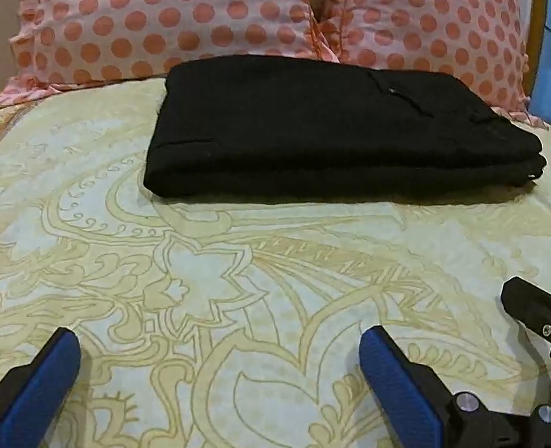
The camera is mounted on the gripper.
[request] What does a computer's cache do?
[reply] It keeps frequently used data close at hand so it can be accessed faster.
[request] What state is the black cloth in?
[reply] Neatly folded
[request] Which one is farther, camera-wise: the surface at x=298, y=104 or the surface at x=103, y=397? Answer in JSON.
[reply] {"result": "surface at x=298, y=104"}
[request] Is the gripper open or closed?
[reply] The gripper is open.
[request] Depth reading at the yellow patterned bedsheet at x=200, y=298 in cm? Answer in JSON.
[reply] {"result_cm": 12.9}
[request] Where along the depth axis is the surface at x=480, y=123, counting from the camera in cm? Answer in JSON.
[reply] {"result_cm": 27.2}
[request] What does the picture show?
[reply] A folded black garment lies on a pale yellow patterned bedsheet in front of polka-dot pillows, with gripper fingers at the bottom edge.
[request] Looking at this photo, what's the depth of the surface at x=496, y=203 in cm? Answer in JSON.
[reply] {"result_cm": 22.2}
